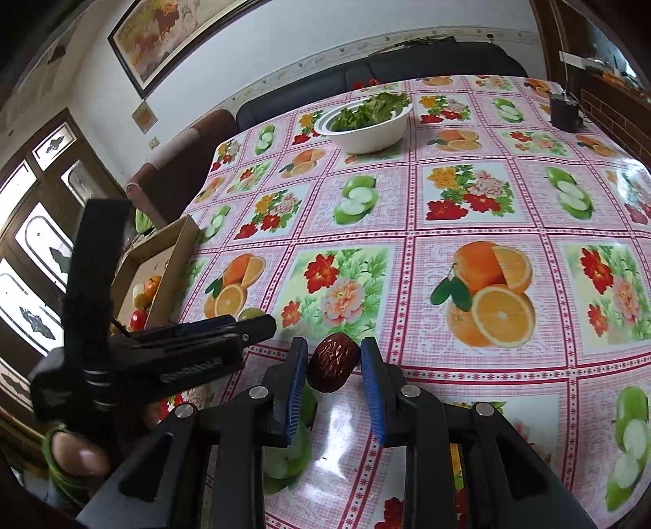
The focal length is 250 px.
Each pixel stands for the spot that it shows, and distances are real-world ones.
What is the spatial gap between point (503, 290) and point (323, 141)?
0.39 meters

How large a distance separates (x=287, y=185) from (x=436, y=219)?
22.9 cm

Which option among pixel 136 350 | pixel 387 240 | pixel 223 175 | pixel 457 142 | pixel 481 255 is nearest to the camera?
pixel 136 350

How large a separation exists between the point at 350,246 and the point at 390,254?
4.1 centimetres

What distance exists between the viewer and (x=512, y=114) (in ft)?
0.90

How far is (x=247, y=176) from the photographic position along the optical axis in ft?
1.46

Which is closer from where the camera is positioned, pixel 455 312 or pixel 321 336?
pixel 455 312

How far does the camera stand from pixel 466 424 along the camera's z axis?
0.209 ft

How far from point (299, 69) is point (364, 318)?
1777mm

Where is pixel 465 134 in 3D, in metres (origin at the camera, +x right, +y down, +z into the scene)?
(0.195, -0.213, 0.282)

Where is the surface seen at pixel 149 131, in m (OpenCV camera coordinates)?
(-1.841, -1.496, 1.682)

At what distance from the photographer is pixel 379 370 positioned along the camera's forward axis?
94 mm

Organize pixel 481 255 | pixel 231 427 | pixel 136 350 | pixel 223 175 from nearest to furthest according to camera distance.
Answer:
pixel 231 427 → pixel 136 350 → pixel 481 255 → pixel 223 175

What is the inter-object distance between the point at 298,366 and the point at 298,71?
183.4cm

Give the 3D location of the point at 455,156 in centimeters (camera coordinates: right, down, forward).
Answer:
(15.1, -15.2, 25.5)

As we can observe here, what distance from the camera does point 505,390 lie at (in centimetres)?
11.0

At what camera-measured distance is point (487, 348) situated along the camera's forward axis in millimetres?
130

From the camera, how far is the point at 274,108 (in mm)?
1282

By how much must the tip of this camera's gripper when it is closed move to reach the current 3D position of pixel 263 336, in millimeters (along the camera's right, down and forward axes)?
(-51, 5, 45)

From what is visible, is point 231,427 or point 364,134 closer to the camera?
point 231,427

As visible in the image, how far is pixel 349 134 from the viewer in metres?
0.28

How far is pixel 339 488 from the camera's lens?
0.11 metres

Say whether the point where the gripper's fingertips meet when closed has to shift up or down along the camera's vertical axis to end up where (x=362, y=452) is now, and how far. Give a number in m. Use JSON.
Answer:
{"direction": "down", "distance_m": 0.064}

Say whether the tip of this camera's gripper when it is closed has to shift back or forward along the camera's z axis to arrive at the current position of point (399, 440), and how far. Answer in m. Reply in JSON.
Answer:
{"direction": "back", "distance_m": 0.064}

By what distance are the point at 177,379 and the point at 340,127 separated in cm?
36.1

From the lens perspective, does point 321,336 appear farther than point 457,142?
No

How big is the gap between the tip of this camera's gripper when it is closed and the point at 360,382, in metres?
0.04
